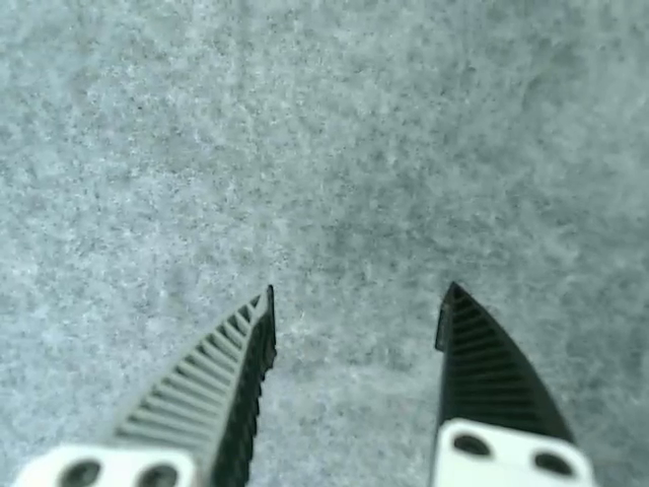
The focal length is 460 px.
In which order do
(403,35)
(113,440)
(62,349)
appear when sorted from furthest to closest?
(62,349) → (403,35) → (113,440)

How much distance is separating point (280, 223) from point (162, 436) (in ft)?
0.288

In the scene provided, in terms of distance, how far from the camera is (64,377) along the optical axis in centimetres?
17.0

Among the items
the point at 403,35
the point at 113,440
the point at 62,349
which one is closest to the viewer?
the point at 113,440

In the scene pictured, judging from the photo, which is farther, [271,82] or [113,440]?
[271,82]

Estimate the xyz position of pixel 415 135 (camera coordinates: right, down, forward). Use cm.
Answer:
(3.0, -3.6, 14.8)

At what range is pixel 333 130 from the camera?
150 mm

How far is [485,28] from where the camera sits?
0.143 meters

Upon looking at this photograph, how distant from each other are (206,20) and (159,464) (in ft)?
0.429

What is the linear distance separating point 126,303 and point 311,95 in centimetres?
9.7

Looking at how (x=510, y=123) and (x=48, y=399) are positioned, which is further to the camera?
(x=48, y=399)

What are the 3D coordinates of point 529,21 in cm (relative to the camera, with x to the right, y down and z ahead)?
(6.3, -6.9, 14.1)

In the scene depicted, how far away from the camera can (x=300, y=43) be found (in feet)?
0.483

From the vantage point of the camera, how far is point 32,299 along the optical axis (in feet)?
0.545

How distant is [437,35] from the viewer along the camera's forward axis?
14.4 cm

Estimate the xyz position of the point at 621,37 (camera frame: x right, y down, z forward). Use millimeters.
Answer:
(91, -64, 139)

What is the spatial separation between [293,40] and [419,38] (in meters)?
0.040

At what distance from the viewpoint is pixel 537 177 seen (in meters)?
0.148

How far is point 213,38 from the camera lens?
0.484 feet

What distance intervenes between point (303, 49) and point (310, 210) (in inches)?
2.03

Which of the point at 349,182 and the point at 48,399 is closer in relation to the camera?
the point at 349,182

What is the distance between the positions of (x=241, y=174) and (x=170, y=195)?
26 mm

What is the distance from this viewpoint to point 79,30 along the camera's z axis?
15.0cm
